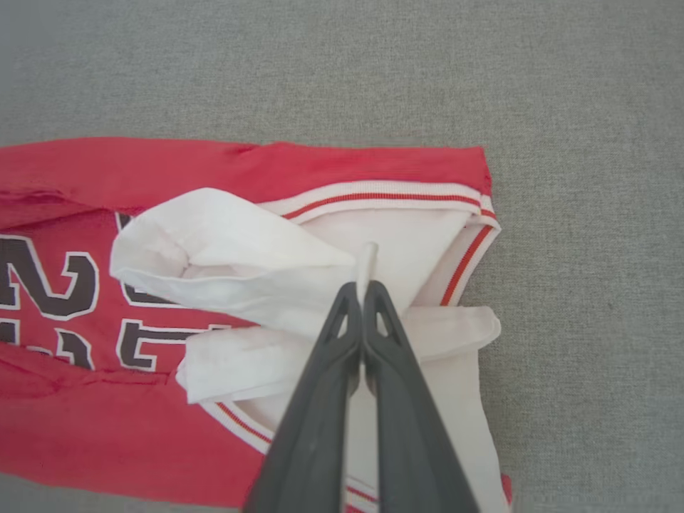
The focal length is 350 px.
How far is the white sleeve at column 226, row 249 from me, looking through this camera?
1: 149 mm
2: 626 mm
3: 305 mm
1: 149 mm
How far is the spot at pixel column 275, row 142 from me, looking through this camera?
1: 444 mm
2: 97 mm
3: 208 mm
3: 208 mm
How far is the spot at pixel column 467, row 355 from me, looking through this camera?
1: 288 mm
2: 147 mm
2: 147 mm
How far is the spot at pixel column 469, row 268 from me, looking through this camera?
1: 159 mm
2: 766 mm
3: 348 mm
1: 159 mm
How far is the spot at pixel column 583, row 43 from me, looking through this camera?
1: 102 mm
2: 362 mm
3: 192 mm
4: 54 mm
3: 192 mm
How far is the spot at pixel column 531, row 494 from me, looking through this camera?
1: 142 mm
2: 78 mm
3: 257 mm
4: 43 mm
1: 142 mm
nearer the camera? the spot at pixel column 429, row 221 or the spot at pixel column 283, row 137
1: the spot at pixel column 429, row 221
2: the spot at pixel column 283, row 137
1: the spot at pixel column 429, row 221
